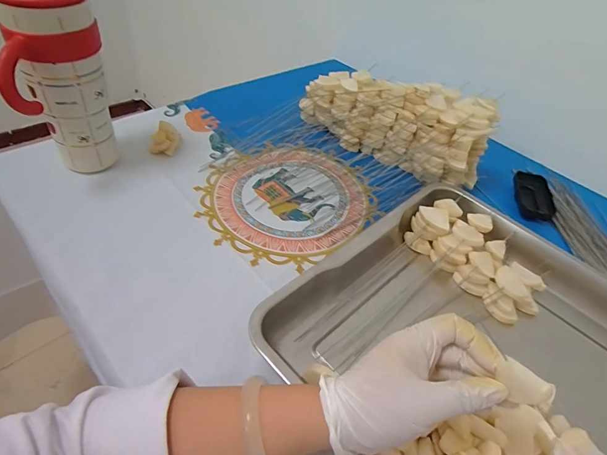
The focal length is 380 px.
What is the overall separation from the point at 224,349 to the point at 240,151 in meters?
0.368

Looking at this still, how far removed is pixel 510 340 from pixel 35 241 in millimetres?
601

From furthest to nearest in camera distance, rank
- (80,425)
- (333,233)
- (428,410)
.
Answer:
1. (333,233)
2. (80,425)
3. (428,410)

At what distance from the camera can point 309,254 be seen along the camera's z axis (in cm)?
51.7

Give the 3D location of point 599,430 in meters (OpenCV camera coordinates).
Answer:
(0.303, 0.208, 0.391)

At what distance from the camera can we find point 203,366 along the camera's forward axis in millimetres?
395

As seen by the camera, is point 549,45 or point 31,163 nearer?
point 31,163

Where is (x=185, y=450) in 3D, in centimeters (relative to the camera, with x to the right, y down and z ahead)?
(-8.6, 16.3, 27.2)

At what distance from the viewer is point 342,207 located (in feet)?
1.909

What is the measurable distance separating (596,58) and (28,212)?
41.32 inches

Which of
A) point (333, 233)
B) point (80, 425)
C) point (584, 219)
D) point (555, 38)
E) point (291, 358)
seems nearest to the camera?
point (80, 425)

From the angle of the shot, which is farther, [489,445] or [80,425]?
[489,445]

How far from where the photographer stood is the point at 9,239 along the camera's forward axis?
2.058 feet

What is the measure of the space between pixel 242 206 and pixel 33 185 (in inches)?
11.48

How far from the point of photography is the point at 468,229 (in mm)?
508

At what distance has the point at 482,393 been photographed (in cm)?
26.3

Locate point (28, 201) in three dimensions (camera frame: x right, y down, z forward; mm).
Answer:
(-375, -36, 503)

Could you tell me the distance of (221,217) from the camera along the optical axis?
543 mm

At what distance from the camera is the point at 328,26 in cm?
220.8

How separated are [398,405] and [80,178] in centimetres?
54.0

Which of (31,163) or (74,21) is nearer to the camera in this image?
(74,21)

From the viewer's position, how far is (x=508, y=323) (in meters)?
0.467

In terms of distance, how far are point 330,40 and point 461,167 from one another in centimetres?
196.6
